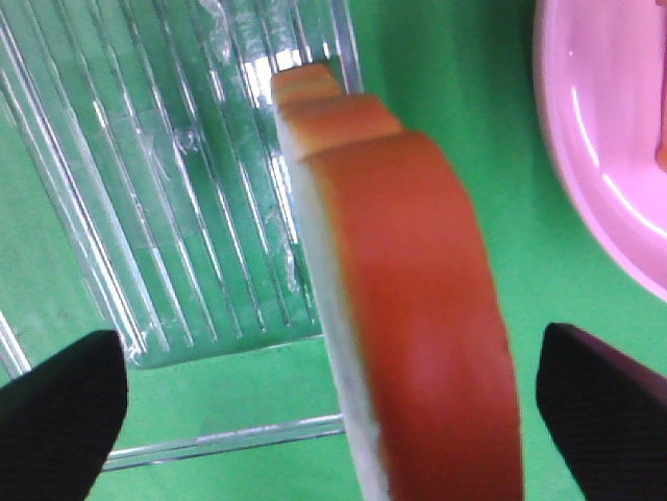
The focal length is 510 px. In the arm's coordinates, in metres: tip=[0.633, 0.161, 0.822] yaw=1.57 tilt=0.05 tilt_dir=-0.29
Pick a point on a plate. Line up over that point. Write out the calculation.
Plate: at (598, 47)
Going straight down, the gripper lands at: (331, 218)
Gap right in the image: about 0.086 m
Gap up in the image: about 0.065 m
Image right, in the arm's axes = (cos(yaw), sin(yaw)) = (cos(1.57), sin(1.57)) = (0.001, 1.000)
Image up, in the arm's axes = (-sin(yaw), cos(yaw)) = (-1.000, 0.001)
Move = gap right * image right + gap up * image up = 0.086 * (0.001, 1.000) + 0.065 * (-1.000, 0.001) = (-0.065, 0.086) m
Target = tip + move = (0.633, 0.161) + (-0.065, 0.086) = (0.568, 0.247) m
Distance to move = sqrt((-0.065)^2 + 0.086^2) = 0.108 m
Lined up to begin with (within 0.02 m)? 0.108 >= 0.02, so no
